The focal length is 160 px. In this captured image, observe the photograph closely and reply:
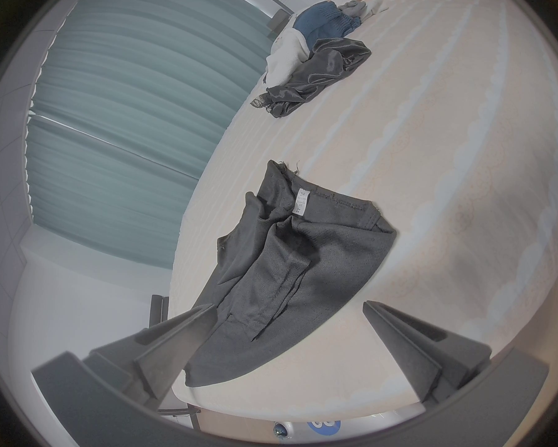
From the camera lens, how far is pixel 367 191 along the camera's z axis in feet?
0.43

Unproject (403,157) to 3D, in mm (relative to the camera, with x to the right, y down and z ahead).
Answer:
(105, -57, 109)

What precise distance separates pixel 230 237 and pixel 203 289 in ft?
0.72

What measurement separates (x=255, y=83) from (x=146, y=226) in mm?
2055

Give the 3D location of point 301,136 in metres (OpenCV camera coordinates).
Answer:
(0.036, -0.143, 0.243)

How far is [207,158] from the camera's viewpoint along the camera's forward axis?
59.52 inches

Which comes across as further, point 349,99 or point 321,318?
point 349,99

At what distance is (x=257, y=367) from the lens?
15.6 cm

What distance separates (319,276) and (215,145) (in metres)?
1.69

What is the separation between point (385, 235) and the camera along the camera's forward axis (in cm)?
9.2

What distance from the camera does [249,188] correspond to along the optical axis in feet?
1.09

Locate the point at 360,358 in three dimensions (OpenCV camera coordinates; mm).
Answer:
(59, 99, 87)

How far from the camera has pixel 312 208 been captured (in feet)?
0.58

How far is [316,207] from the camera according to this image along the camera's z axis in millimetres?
173

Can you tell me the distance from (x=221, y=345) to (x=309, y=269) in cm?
21.6

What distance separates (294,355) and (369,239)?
0.426 feet

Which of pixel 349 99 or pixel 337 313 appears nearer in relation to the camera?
pixel 337 313

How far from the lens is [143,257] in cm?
199.0

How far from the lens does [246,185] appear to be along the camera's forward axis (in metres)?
0.35

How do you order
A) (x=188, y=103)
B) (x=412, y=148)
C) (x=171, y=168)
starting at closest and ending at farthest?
(x=412, y=148) → (x=188, y=103) → (x=171, y=168)

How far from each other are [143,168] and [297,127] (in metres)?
1.84

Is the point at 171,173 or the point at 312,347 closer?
the point at 312,347

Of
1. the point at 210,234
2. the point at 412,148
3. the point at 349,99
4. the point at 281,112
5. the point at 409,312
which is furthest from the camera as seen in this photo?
the point at 210,234
